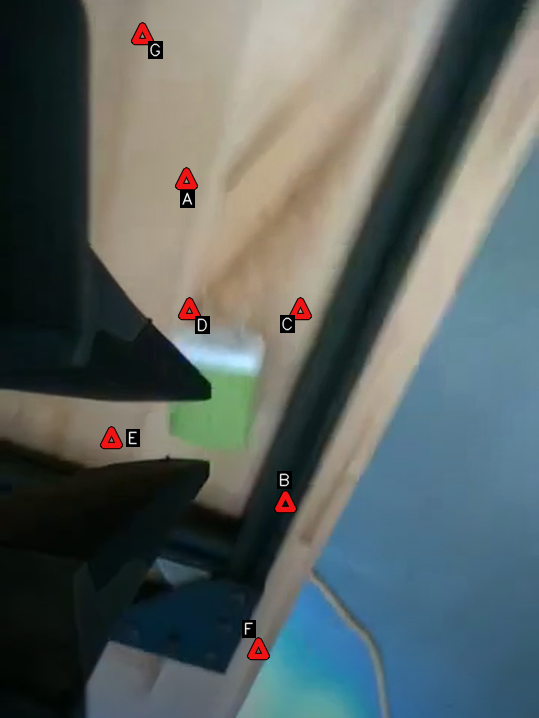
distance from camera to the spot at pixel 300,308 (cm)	19.5
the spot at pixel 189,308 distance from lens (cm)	19.7
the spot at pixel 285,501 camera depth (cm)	19.9
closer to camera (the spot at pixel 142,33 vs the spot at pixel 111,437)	spot at pixel 142,33
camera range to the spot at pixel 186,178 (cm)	18.2
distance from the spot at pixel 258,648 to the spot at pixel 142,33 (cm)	27.7
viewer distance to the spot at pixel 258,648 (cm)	24.7
